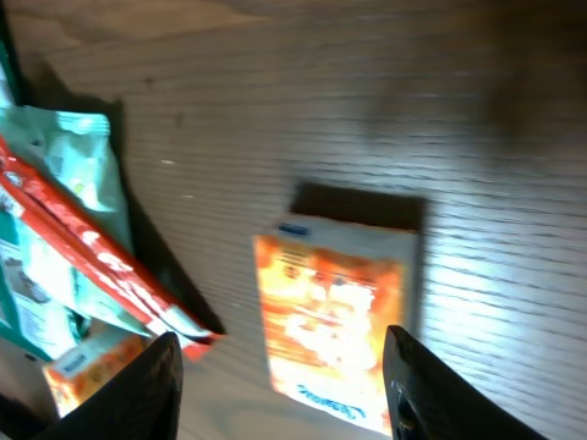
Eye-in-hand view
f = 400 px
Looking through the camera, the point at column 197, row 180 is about 0.173 m away.
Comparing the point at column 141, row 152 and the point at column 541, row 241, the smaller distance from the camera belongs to the point at column 541, row 241.
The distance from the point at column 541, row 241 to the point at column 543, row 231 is 0.003 m.
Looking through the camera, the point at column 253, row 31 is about 0.133 m away.
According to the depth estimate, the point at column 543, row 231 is 0.118 m from the camera.
